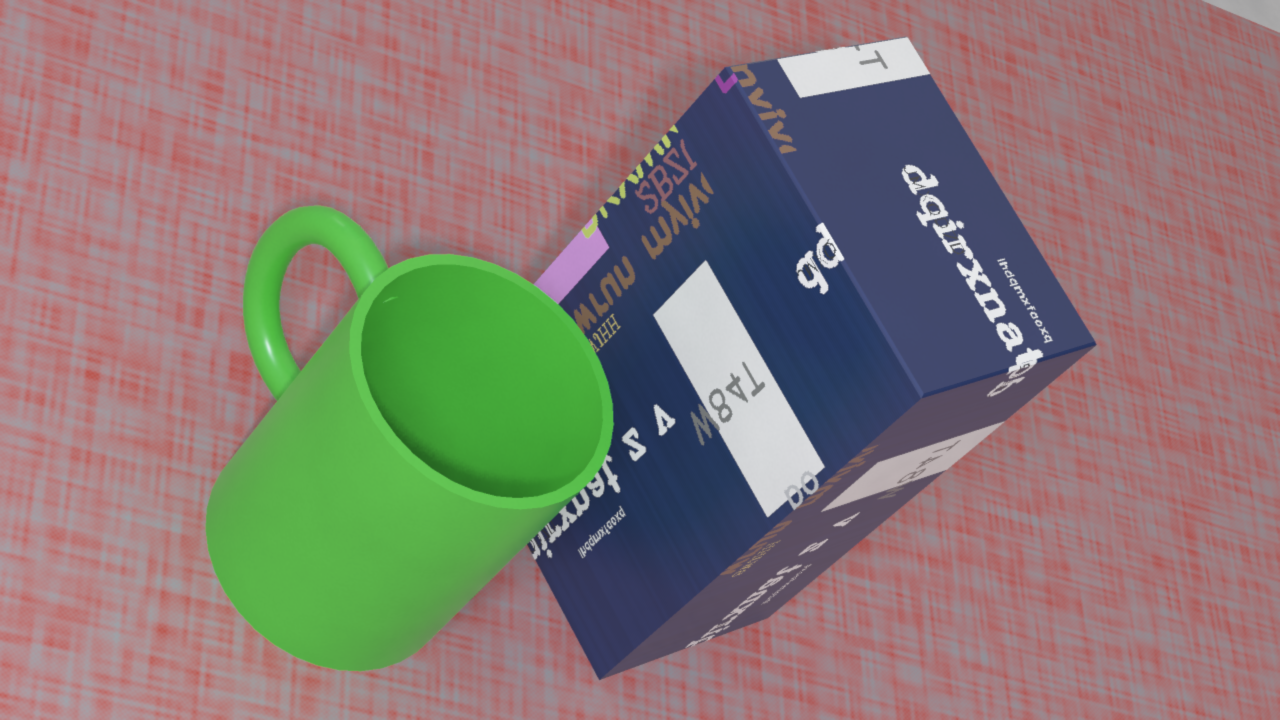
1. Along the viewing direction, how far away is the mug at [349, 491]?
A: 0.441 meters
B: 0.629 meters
B: 0.629 meters
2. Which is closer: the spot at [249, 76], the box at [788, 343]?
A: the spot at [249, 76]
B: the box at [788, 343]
B: the box at [788, 343]
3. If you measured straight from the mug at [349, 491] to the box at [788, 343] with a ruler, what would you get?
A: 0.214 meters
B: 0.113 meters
B: 0.113 meters
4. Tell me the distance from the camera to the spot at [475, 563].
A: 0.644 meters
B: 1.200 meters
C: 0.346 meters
A: 0.644 meters
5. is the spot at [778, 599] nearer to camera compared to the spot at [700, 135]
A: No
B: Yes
A: No
